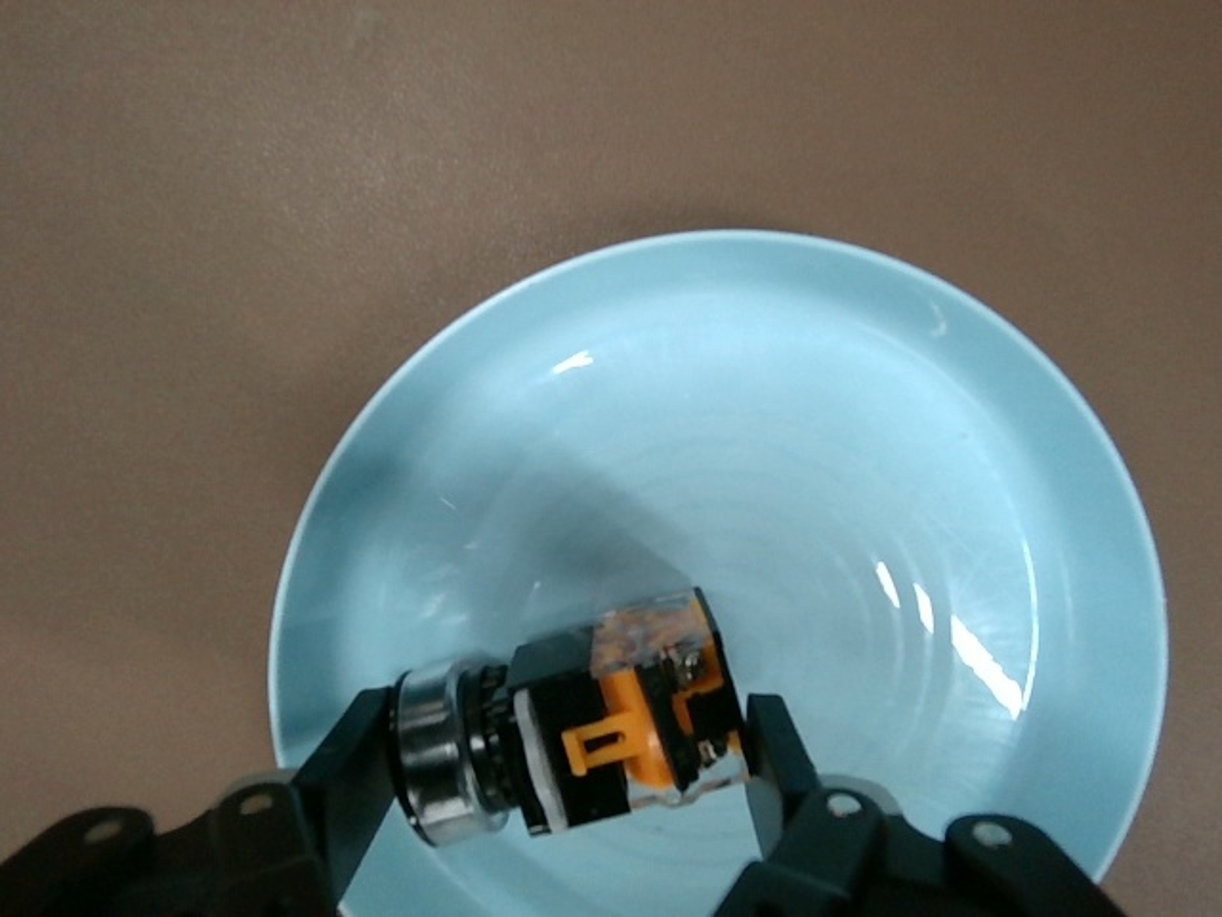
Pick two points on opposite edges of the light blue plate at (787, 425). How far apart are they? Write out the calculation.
Actual size ≈ 17.1 cm
Opposite edges: (325, 470), (1160, 585)
Size in pixels = √((1160 - 325)² + (585 - 470)²) = 843 px
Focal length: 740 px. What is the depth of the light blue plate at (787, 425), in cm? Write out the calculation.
Depth = focal length × actual size / size in pixels = 740 × 17.1 / 843 = 15.0 cm
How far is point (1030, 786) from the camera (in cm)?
16.8
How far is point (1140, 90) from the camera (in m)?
0.16
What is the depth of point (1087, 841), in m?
0.16
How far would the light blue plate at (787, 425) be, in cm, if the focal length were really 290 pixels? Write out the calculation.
Depth = focal length × actual size / size in pixels = 290 × 17.1 / 843 = 5.9 cm
